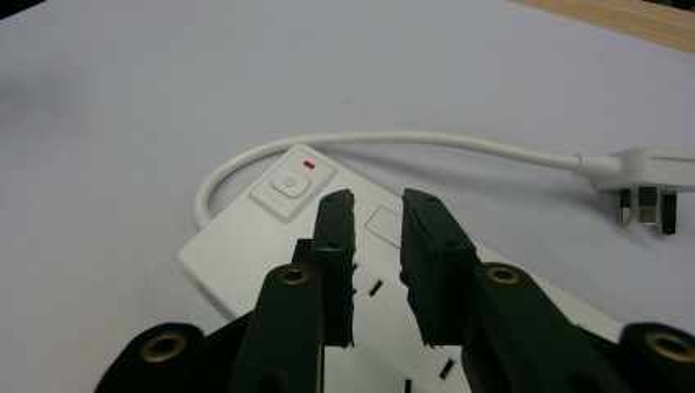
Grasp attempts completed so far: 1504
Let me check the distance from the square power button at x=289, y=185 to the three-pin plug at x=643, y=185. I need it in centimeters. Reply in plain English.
Somewhere around 16.3 cm.
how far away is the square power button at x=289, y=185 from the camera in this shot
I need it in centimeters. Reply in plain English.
17.5 cm.
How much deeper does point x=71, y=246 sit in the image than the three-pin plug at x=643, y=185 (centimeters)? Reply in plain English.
About 3.9 cm.
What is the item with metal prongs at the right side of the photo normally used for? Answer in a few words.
Connecting to mains electricity
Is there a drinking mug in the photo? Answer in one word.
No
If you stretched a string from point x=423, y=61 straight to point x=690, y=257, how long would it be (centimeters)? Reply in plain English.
Roughly 19.2 cm.
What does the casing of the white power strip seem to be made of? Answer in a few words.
Hard plastic
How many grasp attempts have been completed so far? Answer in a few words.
1504 grasp attempts
